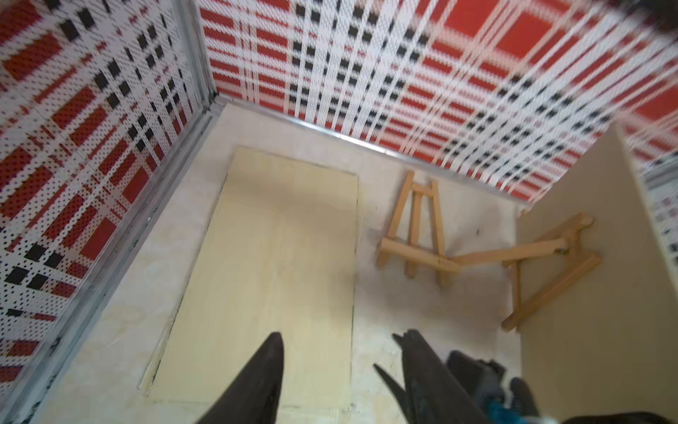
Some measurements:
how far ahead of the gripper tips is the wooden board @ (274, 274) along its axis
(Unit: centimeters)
That'd be 29.1 cm.
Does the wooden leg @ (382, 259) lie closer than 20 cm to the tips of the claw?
Nope
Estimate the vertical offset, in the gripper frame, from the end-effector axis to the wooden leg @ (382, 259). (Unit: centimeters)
The gripper should go 24.3 cm down.
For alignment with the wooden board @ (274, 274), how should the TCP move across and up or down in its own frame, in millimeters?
Go 130 mm left and 221 mm down.
